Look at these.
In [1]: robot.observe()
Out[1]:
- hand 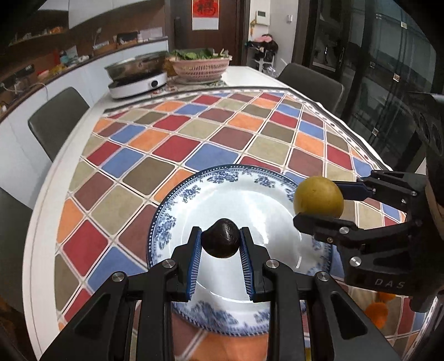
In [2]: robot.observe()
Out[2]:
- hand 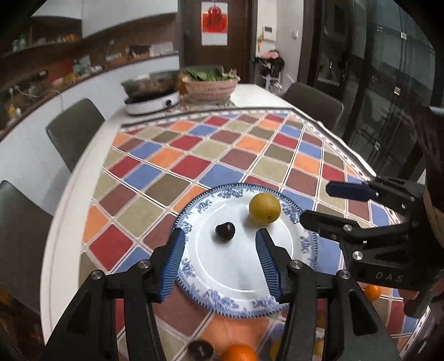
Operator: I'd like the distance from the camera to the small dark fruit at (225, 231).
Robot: around 0.228 m
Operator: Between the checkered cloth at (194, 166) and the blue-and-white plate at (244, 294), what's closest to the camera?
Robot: the blue-and-white plate
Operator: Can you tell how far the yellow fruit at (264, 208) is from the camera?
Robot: around 0.233 m
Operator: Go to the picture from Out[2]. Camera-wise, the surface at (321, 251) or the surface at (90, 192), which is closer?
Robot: the surface at (321, 251)
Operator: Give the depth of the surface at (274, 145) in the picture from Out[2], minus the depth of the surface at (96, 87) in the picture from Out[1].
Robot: -0.721 m
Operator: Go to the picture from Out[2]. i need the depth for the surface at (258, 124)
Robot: around 0.514 m
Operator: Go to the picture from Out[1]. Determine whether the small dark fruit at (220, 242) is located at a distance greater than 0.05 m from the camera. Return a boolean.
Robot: true
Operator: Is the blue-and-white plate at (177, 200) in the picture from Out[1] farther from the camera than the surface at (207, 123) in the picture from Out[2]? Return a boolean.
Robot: false
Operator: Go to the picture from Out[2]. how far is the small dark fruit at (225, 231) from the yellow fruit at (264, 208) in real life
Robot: around 0.062 m
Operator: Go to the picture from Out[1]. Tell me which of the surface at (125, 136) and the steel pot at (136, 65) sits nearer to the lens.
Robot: the surface at (125, 136)
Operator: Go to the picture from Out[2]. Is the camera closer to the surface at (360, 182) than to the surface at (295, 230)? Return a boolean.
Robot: false
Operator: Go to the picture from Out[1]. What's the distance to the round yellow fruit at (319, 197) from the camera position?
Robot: around 0.119 m
